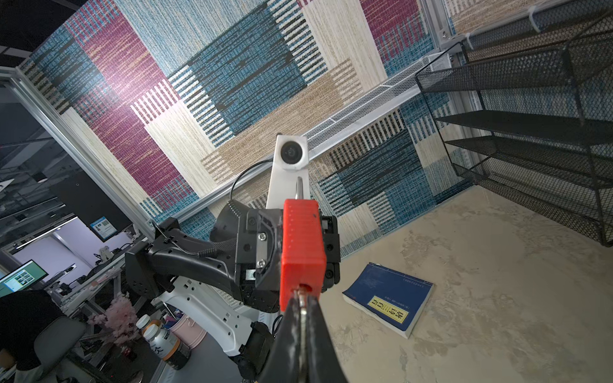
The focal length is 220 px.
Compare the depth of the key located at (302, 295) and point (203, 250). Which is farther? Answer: Point (203, 250).
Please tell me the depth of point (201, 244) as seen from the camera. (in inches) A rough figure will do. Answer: About 15 in.
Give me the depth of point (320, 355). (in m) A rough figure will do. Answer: About 0.06 m.
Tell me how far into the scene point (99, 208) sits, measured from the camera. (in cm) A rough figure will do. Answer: About 75 cm.
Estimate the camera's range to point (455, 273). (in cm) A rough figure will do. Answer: About 50 cm.
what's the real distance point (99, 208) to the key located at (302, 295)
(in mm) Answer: About 982 mm.
